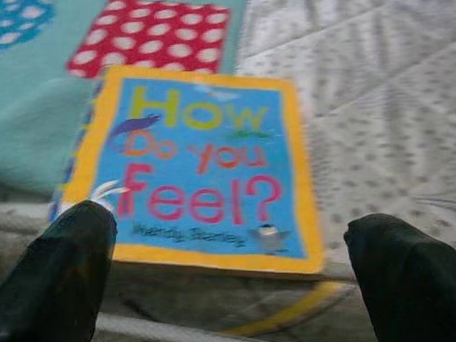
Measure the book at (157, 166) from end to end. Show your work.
Physical size ≈ 16.9 cm
Endpoints: (73, 160), (311, 178)
Apparent size = √((311 - 73)² + (178 - 160)²) = 239 px
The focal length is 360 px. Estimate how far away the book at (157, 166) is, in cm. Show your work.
Distance = focal length × physical size / apparent size = 360 × 16.9 / 239 = 25.5 cm
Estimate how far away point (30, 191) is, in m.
0.245
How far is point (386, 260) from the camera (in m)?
0.082
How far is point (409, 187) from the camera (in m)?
0.270
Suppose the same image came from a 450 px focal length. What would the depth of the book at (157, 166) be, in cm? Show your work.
Distance = focal length × physical size / apparent size = 450 × 16.9 / 239 = 31.8 cm
